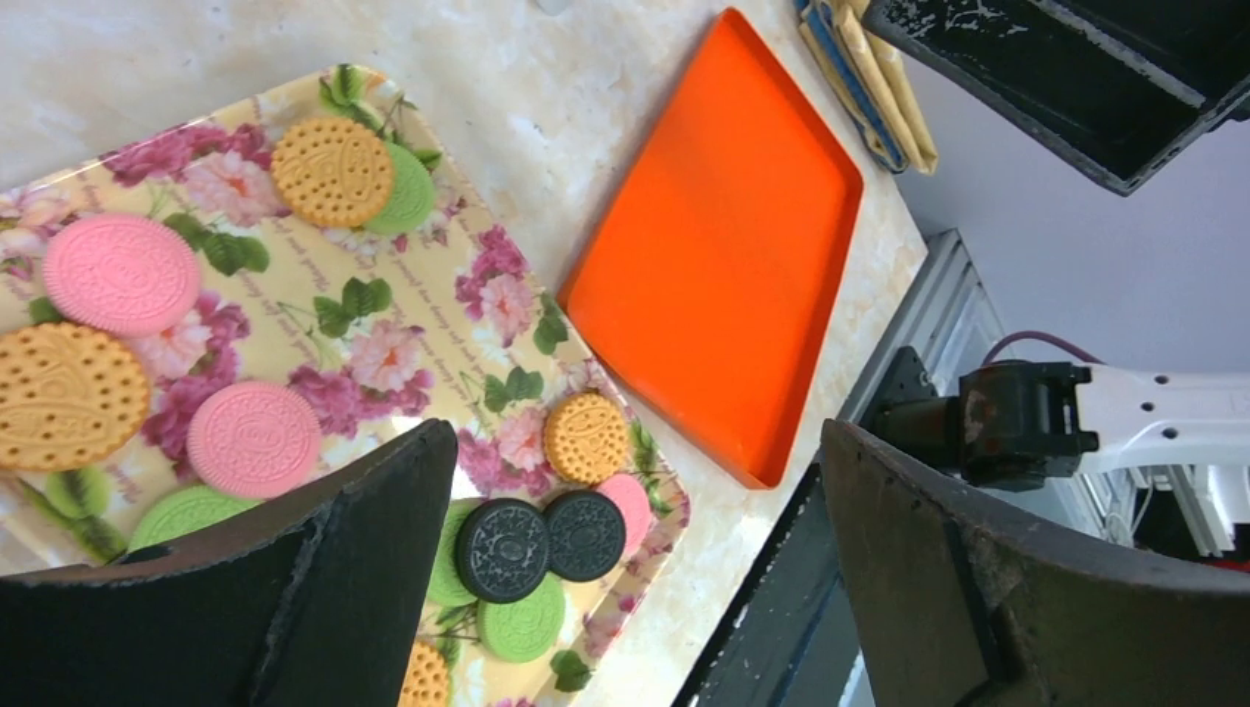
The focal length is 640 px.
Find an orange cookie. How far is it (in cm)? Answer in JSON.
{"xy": [332, 168], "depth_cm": 26.9}
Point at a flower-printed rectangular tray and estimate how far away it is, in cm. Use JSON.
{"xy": [410, 327], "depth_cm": 29.7}
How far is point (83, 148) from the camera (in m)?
0.228
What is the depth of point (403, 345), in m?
0.293
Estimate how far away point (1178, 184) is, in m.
0.580
